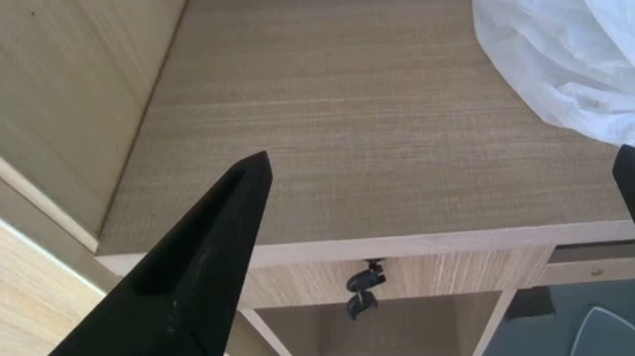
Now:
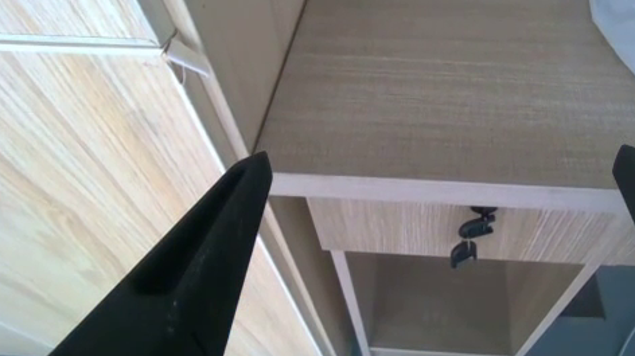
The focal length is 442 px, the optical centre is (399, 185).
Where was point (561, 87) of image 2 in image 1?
[443, 117]
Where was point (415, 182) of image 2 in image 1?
[283, 245]
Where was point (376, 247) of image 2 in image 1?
[277, 302]
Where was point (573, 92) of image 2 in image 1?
[456, 120]
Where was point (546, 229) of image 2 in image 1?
[446, 267]
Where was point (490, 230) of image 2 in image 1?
[382, 279]
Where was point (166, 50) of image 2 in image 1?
out of view
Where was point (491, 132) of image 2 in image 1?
[367, 177]
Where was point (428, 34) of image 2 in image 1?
[303, 70]
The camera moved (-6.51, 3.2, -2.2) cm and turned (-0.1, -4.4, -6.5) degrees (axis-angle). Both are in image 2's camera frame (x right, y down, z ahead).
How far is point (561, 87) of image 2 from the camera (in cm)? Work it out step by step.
Match in image 1: (443, 117)
Lens distortion: small
With the camera's turn undone = (443, 117) rotated by (0.1, 4.4, 6.5) degrees = (485, 123)
Disparity in x = 485 - 561 = -76 px
Pixels from centre = 485 - 399 = 86 px
Depth = (focal length · move right - pixels from centre · move ahead) / disparity = (442 · (-6.51) - 86 · (-2.2)) / (-76) = (-2877.42 - (-189.2)) / (-76) = -2688.22 / (-76) = 35.4 cm
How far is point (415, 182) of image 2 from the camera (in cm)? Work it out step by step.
Match in image 1: (283, 245)
Lens distortion: small
With the camera's turn undone = (283, 245) rotated by (0.1, 4.4, 6.5) degrees = (313, 232)
Disparity in x = 313 - 415 = -102 px
Pixels from centre = 313 - 399 = -86 px
Depth = (focal length · move right - pixels from centre · move ahead) / disparity = (442 · (-6.51) - (-86) · (-2.2)) / (-102) = (-2877.42 - 189.2) / (-102) = -3066.62 / (-102) = 30.1 cm
